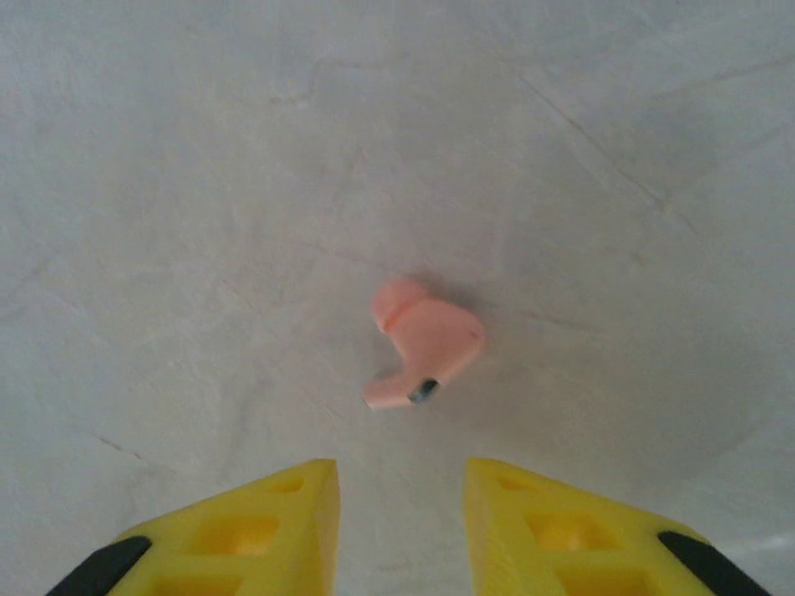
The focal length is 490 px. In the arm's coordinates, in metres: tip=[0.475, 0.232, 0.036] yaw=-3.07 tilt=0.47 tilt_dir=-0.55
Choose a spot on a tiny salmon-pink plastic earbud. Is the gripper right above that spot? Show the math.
Tiny salmon-pink plastic earbud: at (437, 338)
Going straight down, the gripper lands at: (428, 443)
Gap right in the picture ≈ 0.006 m
Gap up in the picture ≈ 0.028 m
Picture right, in the arm's axes = (cos(yaw), sin(yaw)) = (cos(-3.07), sin(-3.07)) = (-0.997, -0.072)
Picture up, in the arm's axes = (-sin(yaw), cos(yaw)) = (0.072, -0.997)
Move = gap right × picture right + gap up × picture up = 0.006 × (-0.997, -0.072) + 0.028 × (0.072, -0.997) = (-0.004, -0.028) m
New position = tip + move = (0.475, 0.232) + (-0.004, -0.028) = (0.471, 0.204) m
Length of the move = √((-0.004)² + (-0.028)²) = 0.028 m
Lined up (within 0.02 m)? 0.028 ≥ 0.02, so no
